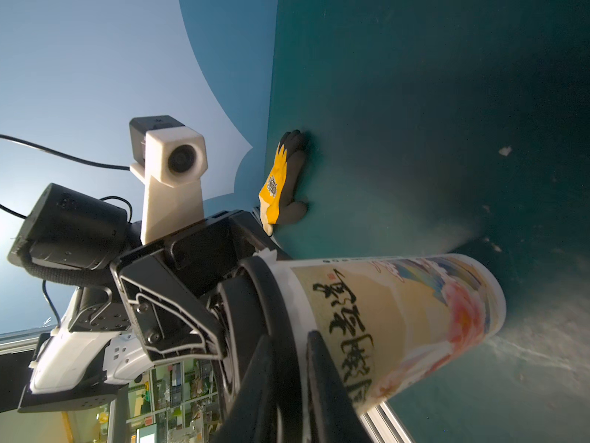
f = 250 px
<question>Tell me which of the spot at (34, 281) and the spot at (163, 250) sits nearer to the lens. Answer in JSON.</question>
<answer>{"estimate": "spot at (163, 250)"}</answer>
<question>Depth-wise, which is further back, the spot at (541, 53) or the spot at (382, 231)? Answer in JSON.</question>
<answer>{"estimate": "spot at (382, 231)"}</answer>
<question>Find the distance between the spot at (129, 270) and the camera. Report lengths in mm. Answer in JSON.</question>
<answer>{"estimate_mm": 143}</answer>
<question>What is the true 3D distance from the spot at (163, 250) to the spot at (504, 239) in mm? Answer in JSON.</question>
<answer>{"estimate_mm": 232}</answer>
<question>Tell me how far into the scene the spot at (22, 116) sits, measured from the camera. Report lengths in mm. Answer in JSON.</question>
<answer>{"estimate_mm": 431}</answer>
<question>how far is it the spot at (22, 116) to the spot at (129, 270)
Report lengths in mm. Answer in JSON.</question>
<answer>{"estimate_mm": 543}</answer>
<question>How far is the spot at (541, 53) away from the spot at (382, 231) in mm? Answer in JSON.</question>
<answer>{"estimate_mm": 165}</answer>
